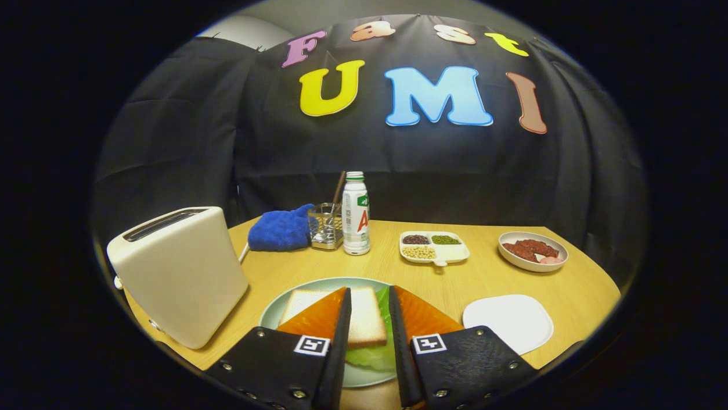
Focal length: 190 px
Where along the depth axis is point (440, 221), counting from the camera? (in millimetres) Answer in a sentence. The range from the camera to point (440, 221) is 609 mm.
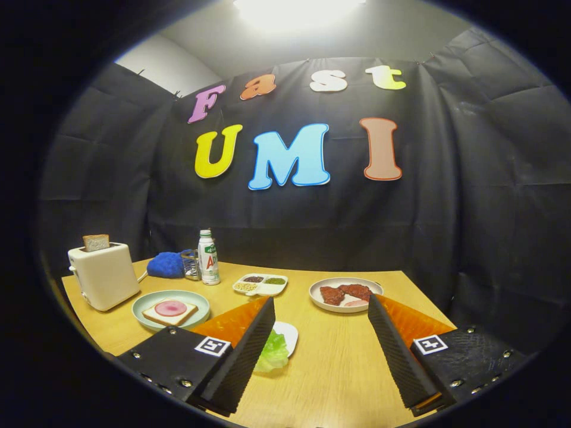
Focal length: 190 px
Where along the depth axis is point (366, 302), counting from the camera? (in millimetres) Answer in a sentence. The range from the camera to point (366, 302) is 408 mm.
